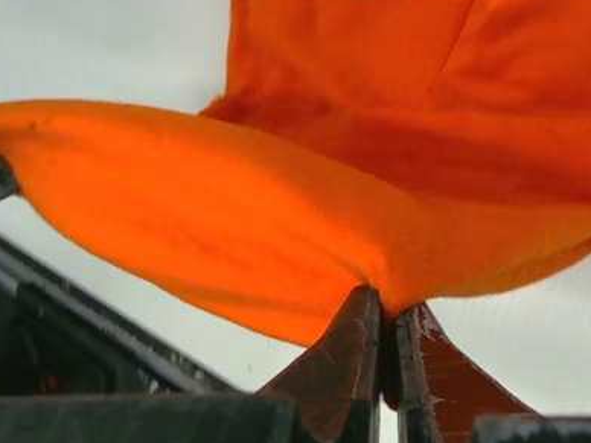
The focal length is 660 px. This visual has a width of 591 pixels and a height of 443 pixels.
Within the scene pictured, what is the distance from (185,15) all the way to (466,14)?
0.587ft

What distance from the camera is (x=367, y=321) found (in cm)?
11.4

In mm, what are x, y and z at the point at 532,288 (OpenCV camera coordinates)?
(98, 28, 264)

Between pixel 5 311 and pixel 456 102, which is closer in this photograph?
pixel 456 102

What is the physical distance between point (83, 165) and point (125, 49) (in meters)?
0.211

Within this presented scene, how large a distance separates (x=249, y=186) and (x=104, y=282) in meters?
0.330

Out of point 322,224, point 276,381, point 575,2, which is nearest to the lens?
point 276,381

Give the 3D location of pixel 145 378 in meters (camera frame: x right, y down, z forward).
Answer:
(-0.096, 0.102, 0.459)

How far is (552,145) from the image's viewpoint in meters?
0.237

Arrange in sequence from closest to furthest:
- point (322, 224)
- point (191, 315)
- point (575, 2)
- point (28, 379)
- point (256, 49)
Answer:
1. point (322, 224)
2. point (575, 2)
3. point (256, 49)
4. point (191, 315)
5. point (28, 379)

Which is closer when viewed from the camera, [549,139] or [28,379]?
[549,139]

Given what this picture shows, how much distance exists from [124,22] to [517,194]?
27.1 centimetres

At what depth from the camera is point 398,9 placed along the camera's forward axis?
10.81 inches

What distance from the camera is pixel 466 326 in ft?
0.946

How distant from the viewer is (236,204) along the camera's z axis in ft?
0.574

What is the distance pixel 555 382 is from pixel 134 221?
178 millimetres

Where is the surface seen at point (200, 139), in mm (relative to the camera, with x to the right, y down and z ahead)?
(-25, -23, 187)

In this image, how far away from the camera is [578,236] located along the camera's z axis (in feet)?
0.702

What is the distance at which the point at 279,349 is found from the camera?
14.69 inches

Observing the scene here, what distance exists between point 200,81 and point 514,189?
0.648ft

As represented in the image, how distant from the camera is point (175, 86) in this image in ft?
1.277

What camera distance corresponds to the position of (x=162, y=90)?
39.8cm

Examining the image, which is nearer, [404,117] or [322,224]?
[322,224]
